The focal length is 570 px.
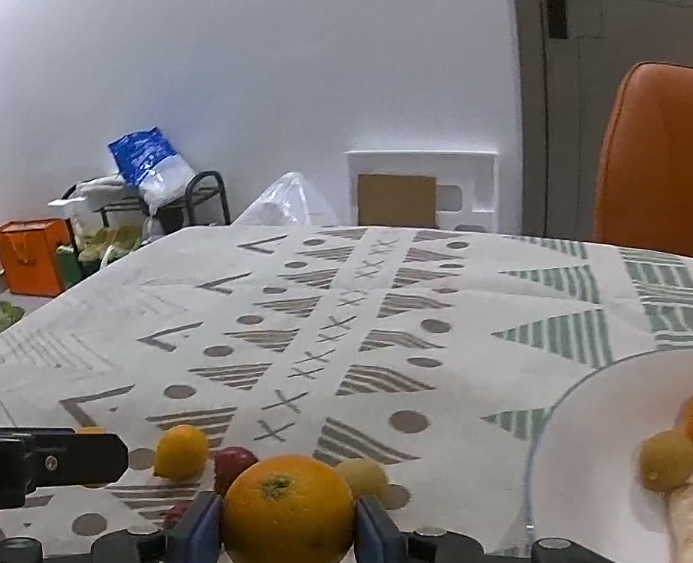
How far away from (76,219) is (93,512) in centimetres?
197.2

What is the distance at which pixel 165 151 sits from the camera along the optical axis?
192.3cm

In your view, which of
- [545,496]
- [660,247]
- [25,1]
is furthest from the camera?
[25,1]

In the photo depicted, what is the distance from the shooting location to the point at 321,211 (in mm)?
1719

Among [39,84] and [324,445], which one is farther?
[39,84]

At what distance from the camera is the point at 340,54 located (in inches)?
65.01

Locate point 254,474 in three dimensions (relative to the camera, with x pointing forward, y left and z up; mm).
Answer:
(130, 22, -46)

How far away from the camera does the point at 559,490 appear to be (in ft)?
0.605

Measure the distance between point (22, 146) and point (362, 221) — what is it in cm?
159.1

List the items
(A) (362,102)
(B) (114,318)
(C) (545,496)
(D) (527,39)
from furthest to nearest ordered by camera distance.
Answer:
(A) (362,102) > (D) (527,39) > (B) (114,318) > (C) (545,496)

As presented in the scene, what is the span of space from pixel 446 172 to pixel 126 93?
47.08 inches

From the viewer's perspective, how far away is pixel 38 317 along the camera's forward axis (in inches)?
17.01

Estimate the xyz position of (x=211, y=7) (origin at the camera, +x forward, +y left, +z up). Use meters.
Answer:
(1.704, 0.415, 0.921)

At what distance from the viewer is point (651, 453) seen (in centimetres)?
20.2

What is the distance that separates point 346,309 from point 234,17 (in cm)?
162.4

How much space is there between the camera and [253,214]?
1.711 meters

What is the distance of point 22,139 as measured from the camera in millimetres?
2190

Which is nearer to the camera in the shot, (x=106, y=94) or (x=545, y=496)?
(x=545, y=496)

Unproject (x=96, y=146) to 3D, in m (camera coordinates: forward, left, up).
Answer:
(2.086, 0.970, 0.565)

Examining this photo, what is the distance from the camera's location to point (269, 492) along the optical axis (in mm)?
123

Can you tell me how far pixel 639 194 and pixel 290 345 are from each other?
1.509 feet

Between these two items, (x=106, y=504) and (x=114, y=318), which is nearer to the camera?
(x=106, y=504)

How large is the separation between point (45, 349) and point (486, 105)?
146.0 cm
